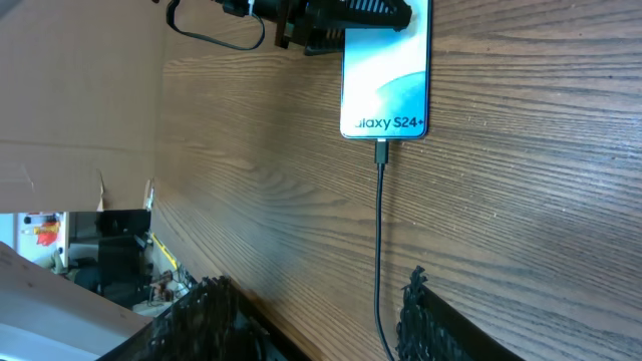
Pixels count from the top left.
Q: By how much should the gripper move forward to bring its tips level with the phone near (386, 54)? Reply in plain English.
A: The forward distance from the fingertips along the tool axis to the phone near (386, 54) is 9.5 in.
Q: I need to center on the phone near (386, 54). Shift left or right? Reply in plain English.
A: To line up with the phone near (386, 54), the gripper must shift right.
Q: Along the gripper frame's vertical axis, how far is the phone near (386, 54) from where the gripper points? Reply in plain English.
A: The TCP, moving up or down in the gripper's frame to center on the phone near (386, 54), needs to go 2.0 in up.
